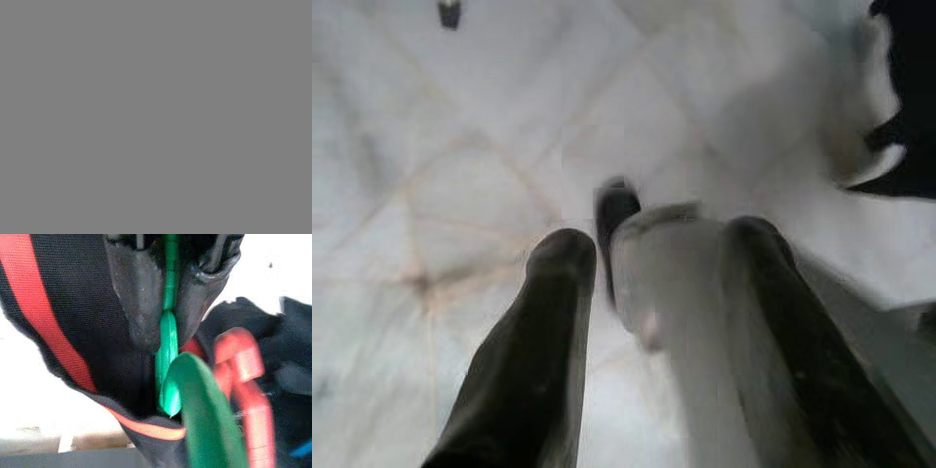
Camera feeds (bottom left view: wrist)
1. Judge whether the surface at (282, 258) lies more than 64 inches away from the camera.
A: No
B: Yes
A
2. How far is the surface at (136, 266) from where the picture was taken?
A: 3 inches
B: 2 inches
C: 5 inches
B
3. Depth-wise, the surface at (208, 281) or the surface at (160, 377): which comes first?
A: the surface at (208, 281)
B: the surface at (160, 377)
A
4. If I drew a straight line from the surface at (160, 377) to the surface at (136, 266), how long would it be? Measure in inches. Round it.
2 inches
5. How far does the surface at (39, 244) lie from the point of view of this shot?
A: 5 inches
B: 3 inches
B
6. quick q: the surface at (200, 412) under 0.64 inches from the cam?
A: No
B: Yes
A
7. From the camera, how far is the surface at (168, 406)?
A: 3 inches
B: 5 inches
A
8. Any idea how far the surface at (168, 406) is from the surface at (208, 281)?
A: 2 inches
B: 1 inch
A
